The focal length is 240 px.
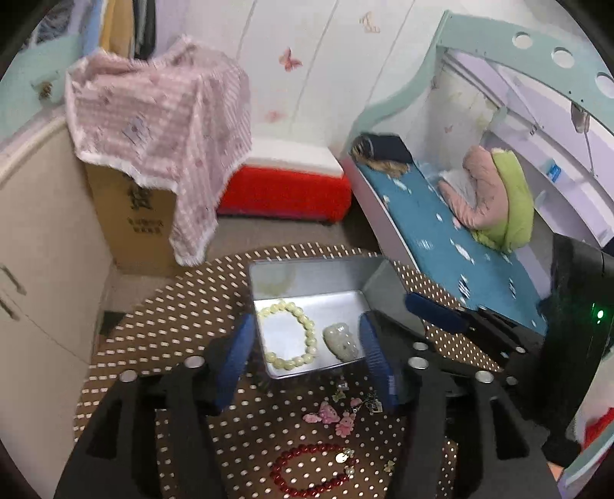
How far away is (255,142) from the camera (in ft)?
3.952

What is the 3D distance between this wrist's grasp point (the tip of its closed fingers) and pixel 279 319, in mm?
105

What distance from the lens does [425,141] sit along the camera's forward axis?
145.6cm

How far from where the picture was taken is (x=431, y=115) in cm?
128.9

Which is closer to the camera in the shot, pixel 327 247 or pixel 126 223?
pixel 327 247

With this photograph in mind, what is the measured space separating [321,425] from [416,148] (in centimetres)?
181.6

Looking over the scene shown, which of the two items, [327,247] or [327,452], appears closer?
[327,452]

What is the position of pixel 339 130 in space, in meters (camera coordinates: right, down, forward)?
(0.201, -0.804, 1.347)

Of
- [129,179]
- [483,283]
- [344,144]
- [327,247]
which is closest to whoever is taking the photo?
[327,247]

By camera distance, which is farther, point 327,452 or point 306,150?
point 306,150

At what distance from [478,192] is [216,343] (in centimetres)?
155.3

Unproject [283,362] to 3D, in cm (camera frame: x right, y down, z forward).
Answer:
(-2.2, 9.5, 20.0)

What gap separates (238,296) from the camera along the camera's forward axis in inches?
9.38

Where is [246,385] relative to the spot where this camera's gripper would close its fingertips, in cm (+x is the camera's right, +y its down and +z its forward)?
(-5.4, 7.8, 5.1)

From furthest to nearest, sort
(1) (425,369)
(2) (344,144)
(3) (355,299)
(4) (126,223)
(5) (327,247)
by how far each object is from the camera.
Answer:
(2) (344,144) → (4) (126,223) → (5) (327,247) → (3) (355,299) → (1) (425,369)

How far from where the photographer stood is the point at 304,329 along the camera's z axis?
0.229m

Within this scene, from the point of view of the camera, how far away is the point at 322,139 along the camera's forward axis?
4.520 feet

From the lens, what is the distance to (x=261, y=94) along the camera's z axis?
107.4 cm

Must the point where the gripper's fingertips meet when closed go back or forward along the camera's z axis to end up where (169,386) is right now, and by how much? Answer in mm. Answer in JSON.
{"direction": "back", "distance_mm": 69}

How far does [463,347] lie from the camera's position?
10.62 inches

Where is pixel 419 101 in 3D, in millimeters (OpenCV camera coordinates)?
(744, -1043, 1203)

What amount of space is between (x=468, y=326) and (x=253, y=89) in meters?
1.392

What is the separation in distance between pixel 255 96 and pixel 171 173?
86.4 centimetres

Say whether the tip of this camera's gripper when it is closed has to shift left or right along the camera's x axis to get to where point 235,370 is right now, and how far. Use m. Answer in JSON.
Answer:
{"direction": "left", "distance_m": 0.029}

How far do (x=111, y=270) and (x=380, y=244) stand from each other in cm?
128.6

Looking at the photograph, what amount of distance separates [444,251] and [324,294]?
0.920 m

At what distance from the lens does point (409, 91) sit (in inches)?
44.74
